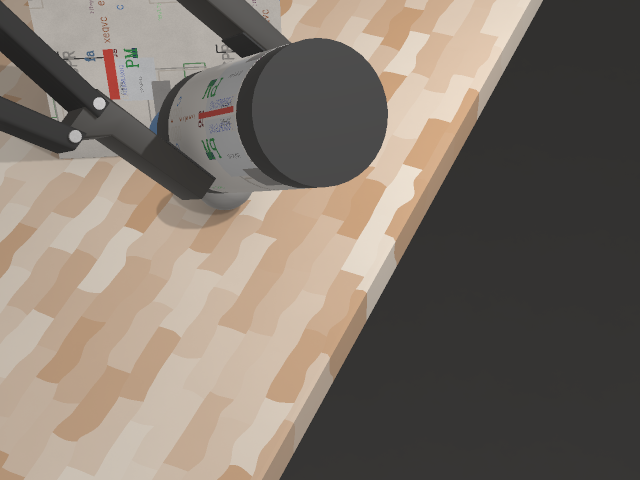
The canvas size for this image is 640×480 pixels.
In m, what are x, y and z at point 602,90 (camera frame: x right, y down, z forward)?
(0.503, -0.266, 2.467)

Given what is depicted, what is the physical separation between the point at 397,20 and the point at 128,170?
251 millimetres

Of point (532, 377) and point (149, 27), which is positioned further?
point (532, 377)

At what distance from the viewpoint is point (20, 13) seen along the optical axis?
42.00 inches

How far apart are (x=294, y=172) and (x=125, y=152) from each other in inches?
3.30

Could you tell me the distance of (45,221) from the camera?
90.2 cm

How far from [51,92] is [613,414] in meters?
1.553

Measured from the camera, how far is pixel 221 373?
80.8cm

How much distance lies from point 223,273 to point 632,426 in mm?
1206

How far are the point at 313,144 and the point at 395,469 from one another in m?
1.467

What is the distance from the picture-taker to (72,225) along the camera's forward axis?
0.899m

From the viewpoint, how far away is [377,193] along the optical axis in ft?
3.002

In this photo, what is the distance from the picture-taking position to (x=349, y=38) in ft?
3.400

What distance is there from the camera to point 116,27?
87.0 centimetres

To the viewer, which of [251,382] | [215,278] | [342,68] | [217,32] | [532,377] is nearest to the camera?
[342,68]

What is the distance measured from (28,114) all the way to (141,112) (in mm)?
427

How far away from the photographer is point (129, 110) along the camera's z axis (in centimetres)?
91.8

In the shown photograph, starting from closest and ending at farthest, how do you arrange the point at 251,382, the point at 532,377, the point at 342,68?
the point at 342,68 → the point at 251,382 → the point at 532,377

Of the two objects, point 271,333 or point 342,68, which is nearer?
point 342,68

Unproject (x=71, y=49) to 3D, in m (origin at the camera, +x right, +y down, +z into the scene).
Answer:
(-0.158, -0.121, 0.881)

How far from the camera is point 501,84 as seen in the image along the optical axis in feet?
8.150

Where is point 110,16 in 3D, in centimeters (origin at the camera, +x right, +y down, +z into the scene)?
(-13.1, -13.9, 86.4)

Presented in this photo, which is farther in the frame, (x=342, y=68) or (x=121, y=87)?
(x=121, y=87)
